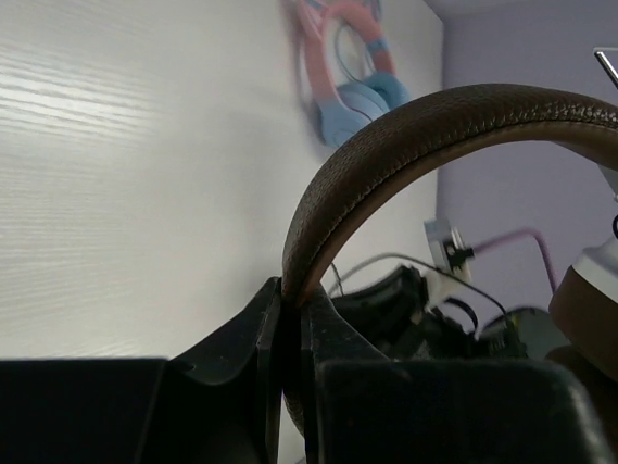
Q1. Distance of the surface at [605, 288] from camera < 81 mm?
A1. no

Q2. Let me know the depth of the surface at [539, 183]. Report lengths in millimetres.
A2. I'd estimate 794 mm.

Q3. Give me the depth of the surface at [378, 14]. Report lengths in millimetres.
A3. It's roughly 637 mm from the lens.

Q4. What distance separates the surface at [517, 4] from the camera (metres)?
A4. Somewhere near 0.800 m.

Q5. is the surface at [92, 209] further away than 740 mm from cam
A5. no

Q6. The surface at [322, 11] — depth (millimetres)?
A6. 478 mm from the camera.

